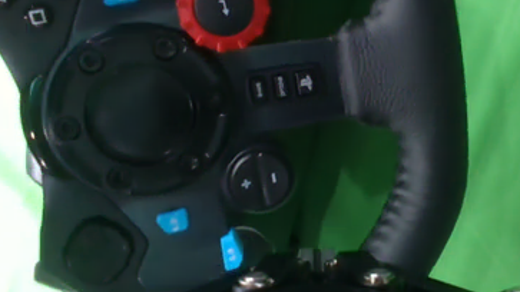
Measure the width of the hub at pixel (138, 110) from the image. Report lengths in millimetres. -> About 71mm, judging by the image.
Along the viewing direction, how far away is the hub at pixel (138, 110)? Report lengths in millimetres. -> 254mm or so.
